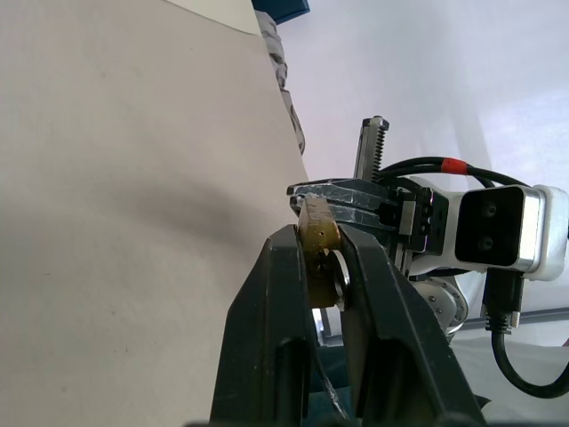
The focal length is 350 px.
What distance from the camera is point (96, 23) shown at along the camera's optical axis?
24.5 centimetres

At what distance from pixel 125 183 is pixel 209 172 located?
0.359 feet

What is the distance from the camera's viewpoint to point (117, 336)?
202mm

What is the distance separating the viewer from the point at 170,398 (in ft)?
0.742

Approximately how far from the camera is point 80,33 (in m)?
0.229

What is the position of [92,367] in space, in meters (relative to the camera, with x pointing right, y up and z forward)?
(-0.101, -0.081, 0.183)

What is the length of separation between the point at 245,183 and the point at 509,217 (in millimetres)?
284

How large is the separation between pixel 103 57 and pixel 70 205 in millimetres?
117

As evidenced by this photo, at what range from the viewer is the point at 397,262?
19.4 centimetres

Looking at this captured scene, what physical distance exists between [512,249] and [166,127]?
259 millimetres

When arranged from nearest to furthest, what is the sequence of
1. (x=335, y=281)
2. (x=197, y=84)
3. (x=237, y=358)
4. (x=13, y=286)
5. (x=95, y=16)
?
(x=237, y=358)
(x=335, y=281)
(x=13, y=286)
(x=95, y=16)
(x=197, y=84)

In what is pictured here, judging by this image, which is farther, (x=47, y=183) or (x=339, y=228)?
(x=47, y=183)

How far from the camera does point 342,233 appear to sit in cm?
9.4

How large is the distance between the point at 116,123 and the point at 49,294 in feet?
0.407

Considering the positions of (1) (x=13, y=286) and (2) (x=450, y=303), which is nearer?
(1) (x=13, y=286)

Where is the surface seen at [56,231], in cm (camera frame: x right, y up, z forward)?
(-12.0, -0.9, 18.3)

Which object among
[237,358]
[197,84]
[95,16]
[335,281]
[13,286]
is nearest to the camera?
[237,358]

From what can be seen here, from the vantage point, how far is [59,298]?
0.577ft

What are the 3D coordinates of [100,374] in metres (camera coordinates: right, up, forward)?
(-0.099, -0.086, 0.186)

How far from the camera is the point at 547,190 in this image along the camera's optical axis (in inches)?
6.63

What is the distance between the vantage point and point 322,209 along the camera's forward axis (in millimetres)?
109

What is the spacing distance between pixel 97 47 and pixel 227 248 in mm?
192

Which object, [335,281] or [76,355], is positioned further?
[76,355]
